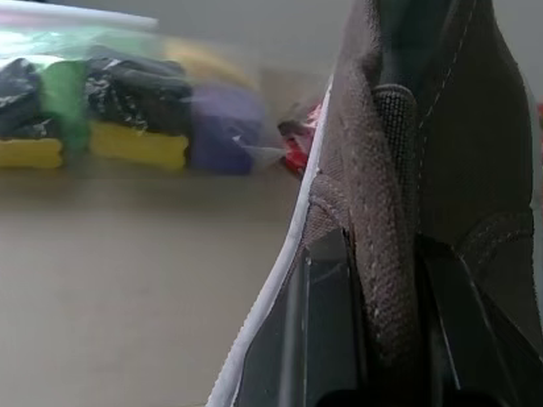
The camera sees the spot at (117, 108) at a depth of 38 centimeters.
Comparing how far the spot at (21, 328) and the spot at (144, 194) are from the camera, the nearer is the spot at (21, 328).
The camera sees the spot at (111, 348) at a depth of 27 centimeters.
